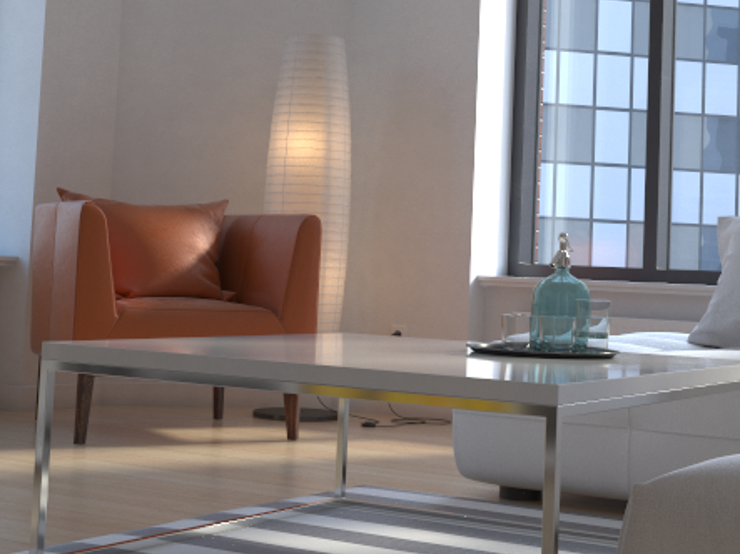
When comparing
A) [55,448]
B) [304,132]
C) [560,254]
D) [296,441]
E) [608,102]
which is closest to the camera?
[560,254]

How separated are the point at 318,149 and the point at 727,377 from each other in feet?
10.2

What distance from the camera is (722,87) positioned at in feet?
19.9

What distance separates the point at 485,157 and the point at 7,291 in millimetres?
2018

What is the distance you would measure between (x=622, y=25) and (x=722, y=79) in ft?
1.68

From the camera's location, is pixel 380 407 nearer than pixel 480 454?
No

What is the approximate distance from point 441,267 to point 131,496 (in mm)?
2544

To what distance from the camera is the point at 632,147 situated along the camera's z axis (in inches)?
247

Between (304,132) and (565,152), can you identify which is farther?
(565,152)

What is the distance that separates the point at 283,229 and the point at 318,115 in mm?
777

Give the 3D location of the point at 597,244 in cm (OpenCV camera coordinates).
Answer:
(97, -14, 634)

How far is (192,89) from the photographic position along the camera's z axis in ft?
20.7

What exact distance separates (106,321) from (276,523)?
159 cm

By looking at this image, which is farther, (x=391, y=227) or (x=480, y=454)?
(x=391, y=227)

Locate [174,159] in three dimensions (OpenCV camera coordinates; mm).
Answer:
(-831, -502, 6305)

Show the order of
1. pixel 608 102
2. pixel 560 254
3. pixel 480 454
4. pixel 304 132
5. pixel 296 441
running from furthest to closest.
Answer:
1. pixel 608 102
2. pixel 304 132
3. pixel 296 441
4. pixel 480 454
5. pixel 560 254

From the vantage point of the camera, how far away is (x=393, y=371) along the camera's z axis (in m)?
2.49

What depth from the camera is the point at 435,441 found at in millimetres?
5420

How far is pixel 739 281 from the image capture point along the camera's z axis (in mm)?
4344

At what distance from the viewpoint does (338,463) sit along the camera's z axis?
12.5ft

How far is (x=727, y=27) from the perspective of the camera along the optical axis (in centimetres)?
605

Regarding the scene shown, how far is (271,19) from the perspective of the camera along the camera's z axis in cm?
639

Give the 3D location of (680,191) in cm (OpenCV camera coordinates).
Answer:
(130, -36, 615)
